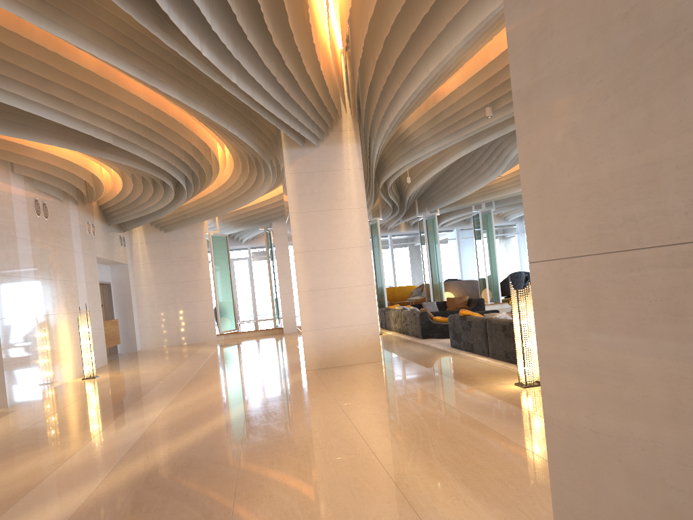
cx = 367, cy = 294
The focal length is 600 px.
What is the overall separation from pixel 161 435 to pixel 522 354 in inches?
148

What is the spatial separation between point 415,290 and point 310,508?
2047 cm

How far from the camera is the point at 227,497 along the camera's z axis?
377 cm

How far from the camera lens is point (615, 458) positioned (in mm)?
1017

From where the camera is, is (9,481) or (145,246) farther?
(145,246)

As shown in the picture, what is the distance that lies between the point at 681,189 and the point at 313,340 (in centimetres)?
887

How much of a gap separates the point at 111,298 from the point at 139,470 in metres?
14.2

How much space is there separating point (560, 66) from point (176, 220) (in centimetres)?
1752

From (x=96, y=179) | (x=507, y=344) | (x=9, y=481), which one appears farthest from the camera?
(x=96, y=179)

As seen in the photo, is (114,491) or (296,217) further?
(296,217)

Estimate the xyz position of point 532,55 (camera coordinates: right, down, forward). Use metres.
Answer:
(0.32, -0.46, 1.16)

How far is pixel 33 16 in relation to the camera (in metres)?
4.63

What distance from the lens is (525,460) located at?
391cm

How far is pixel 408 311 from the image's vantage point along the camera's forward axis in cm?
1347

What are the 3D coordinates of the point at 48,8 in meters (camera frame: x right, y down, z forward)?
(-2.50, -2.24, 4.71)

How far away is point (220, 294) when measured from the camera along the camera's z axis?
1914 centimetres

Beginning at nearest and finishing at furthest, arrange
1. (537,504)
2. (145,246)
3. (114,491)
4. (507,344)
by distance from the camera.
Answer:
(537,504) → (114,491) → (507,344) → (145,246)

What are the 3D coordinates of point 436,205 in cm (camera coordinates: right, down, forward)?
(225, -288, 1941)

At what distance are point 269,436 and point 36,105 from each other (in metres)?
4.60

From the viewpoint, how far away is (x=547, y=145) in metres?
1.14

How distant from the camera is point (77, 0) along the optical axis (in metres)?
4.88

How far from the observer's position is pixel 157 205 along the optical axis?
1402 centimetres
